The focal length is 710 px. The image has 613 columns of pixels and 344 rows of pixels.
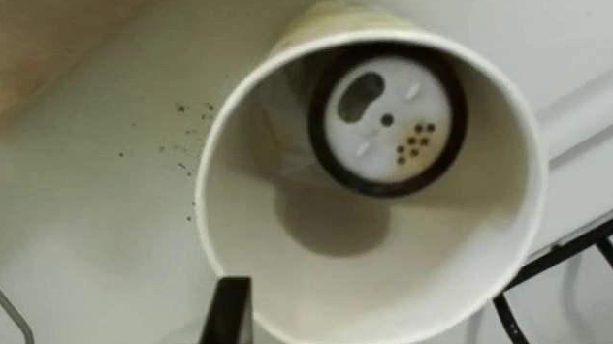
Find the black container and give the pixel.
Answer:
(388,121)

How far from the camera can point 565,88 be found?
0.910 ft

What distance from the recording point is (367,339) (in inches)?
7.73

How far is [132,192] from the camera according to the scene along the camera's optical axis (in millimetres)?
294

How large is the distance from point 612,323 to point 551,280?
48 mm

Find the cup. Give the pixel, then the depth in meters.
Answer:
[350,294], 0.212 meters

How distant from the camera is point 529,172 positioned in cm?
17.3

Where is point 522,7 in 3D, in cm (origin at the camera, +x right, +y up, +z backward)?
(7.8, 6.0, -26.5)

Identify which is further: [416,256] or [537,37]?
[537,37]

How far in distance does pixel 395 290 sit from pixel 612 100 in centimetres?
13.2

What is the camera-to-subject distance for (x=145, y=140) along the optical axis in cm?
28.4

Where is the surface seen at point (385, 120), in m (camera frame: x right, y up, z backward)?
(0.018, 0.012, -0.167)

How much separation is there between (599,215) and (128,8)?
24.8cm

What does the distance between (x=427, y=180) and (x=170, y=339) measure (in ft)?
0.648

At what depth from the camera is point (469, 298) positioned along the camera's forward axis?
0.186 meters

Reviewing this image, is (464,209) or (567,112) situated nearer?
(464,209)

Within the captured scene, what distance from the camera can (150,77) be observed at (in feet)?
0.896

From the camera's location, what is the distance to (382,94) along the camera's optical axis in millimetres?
165

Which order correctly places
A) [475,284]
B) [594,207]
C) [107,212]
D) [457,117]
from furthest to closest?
[594,207] → [107,212] → [475,284] → [457,117]
